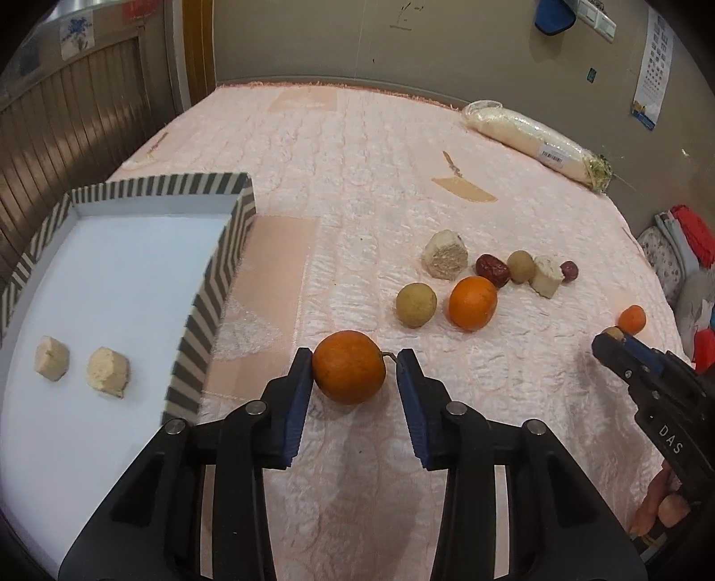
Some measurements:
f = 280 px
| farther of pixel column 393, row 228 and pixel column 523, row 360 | pixel column 393, row 228 |
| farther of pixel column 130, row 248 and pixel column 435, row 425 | pixel column 130, row 248 |
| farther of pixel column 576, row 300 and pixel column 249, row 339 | pixel column 576, row 300 |
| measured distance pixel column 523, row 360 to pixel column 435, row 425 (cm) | 11.7 |
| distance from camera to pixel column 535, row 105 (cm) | 50.7 |
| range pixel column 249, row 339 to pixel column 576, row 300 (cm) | 26.6 |
